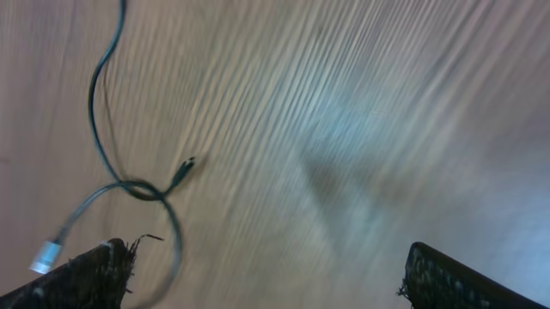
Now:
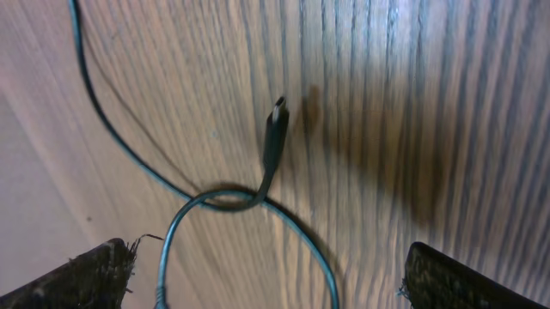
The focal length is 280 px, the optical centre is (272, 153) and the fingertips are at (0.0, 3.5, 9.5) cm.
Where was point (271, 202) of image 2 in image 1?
[165, 203]
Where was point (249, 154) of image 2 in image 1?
[167, 172]
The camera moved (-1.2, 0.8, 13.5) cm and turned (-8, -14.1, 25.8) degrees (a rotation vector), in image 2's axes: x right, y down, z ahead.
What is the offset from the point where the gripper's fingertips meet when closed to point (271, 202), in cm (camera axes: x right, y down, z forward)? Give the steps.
Match in image 1: (165, 203)
Lens distortion: small, but the point shifts too little to triangulate reliably
Depth: about 15.9 cm
Right of the camera = (x - centre x) * depth / focal length = (271 - 272) * 15.9 / 280 = -0.1 cm
Down from the camera = (y - centre y) * depth / focal length = (202 - 153) * 15.9 / 280 = 2.8 cm
Offset = (right, down, depth) - fingertips = (-0.1, 2.8, 15.9) - (0.0, 3.5, 9.5) = (-0.1, -0.7, 6.4) cm
Is that point where the fingertips would close? no
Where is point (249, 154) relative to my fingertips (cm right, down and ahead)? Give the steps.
Match in image 1: (167, 172)
Lens distortion: small
Without the rotation = (167, 172) rotated by (8, 14.1, -25.8) degrees = (248, 160)
Shift in y = 160 - 154 = 6 px, too small to triangulate
Depth: about 15.1 cm
Right of the camera = (x - centre x) * depth / focal length = (249 - 272) * 15.1 / 280 = -1.2 cm
Down from the camera = (y - centre y) * depth / focal length = (154 - 153) * 15.1 / 280 = 0.1 cm
Offset = (right, down, depth) - fingertips = (-1.2, 0.1, 15.1) - (0.0, 3.5, 9.5) = (-1.2, -3.4, 5.6) cm
Is that point where the fingertips would close? no
